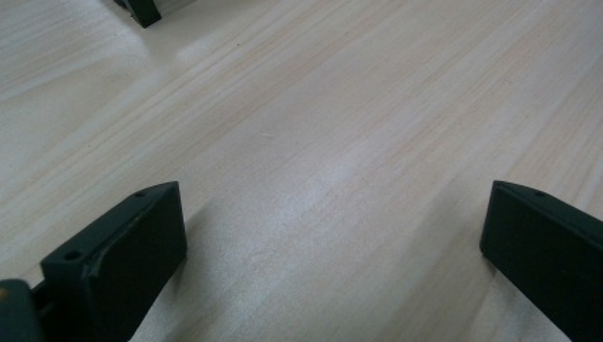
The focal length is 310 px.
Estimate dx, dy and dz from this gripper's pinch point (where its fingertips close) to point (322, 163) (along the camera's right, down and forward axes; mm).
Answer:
(-1, -11, 16)

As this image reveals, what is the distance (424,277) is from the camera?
4.19 inches

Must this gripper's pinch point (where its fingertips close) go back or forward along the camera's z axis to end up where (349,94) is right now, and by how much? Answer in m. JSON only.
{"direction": "forward", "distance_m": 0.033}

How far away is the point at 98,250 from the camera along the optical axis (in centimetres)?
6.0

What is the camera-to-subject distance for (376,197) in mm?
122

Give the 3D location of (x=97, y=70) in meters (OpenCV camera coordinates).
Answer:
(-0.102, -0.050, 0.153)

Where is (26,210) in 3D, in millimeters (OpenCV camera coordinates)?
(-108, 15, 120)

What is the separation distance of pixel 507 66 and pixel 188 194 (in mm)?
164

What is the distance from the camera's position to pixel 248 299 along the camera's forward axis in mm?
104

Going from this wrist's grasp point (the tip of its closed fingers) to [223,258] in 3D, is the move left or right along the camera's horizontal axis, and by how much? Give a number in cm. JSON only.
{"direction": "left", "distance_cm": 3.6}

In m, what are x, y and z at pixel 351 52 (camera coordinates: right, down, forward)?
(0.026, -0.062, 0.160)

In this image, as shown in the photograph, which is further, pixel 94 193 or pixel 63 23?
pixel 63 23

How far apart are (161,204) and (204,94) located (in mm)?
82

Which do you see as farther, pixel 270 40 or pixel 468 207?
pixel 270 40

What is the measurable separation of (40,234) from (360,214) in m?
0.121

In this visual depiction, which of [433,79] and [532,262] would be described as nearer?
[532,262]

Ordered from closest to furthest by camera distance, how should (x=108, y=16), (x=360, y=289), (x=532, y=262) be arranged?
(x=532, y=262), (x=360, y=289), (x=108, y=16)

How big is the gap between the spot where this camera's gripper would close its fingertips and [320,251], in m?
0.022

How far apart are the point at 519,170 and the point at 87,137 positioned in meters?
0.185

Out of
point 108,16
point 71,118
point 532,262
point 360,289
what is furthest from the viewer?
point 108,16

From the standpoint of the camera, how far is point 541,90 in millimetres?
146

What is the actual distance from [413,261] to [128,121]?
0.133 metres

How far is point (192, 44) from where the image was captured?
16.2 centimetres

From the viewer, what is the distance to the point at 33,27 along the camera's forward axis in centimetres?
16.7

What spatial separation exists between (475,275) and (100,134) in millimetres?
157

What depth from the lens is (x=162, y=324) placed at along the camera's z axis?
0.278 feet

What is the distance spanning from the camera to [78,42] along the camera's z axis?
16.2 centimetres
